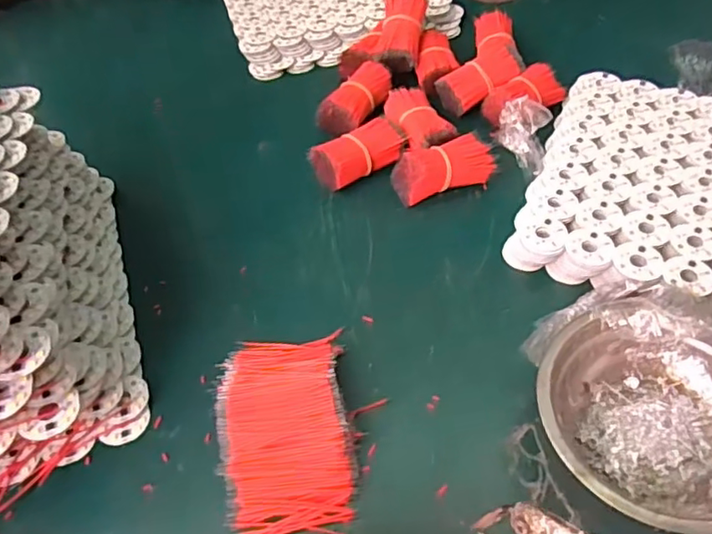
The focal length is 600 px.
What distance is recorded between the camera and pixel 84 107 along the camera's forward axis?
567mm

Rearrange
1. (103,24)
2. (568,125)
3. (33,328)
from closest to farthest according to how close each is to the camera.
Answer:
1. (33,328)
2. (568,125)
3. (103,24)

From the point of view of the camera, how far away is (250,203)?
0.479m

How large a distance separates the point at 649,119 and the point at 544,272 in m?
0.163

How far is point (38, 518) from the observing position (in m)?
0.335

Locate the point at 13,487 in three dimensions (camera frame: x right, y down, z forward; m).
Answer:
(-0.189, 0.122, 0.342)

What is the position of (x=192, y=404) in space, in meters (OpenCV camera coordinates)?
(-0.099, 0.084, 0.370)

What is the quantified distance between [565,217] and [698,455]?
0.168 meters

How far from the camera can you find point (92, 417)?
36.2 cm

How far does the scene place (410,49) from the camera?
525mm

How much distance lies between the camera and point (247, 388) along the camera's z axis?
357 millimetres

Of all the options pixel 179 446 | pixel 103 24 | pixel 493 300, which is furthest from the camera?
pixel 103 24

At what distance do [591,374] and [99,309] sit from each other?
31.3 centimetres

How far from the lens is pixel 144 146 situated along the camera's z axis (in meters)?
0.530

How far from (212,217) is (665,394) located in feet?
1.113

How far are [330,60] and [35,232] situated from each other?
0.329 meters

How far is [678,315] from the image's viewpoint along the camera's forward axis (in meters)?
0.333

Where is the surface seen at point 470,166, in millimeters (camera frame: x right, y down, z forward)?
(87, -76, 450)

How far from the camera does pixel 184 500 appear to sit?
13.18 inches

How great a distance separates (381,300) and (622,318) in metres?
0.154

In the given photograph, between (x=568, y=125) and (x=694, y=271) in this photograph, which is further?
(x=568, y=125)

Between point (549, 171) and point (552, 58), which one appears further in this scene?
point (552, 58)

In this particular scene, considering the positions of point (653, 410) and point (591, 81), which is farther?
point (591, 81)
